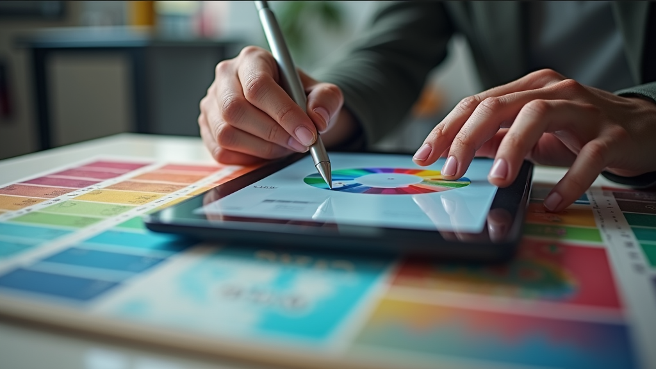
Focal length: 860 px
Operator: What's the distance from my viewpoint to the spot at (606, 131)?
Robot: Roughly 59.2cm.
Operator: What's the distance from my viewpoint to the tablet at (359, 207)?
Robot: Roughly 53.3cm.
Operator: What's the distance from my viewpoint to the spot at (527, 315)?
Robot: Roughly 41.9cm.
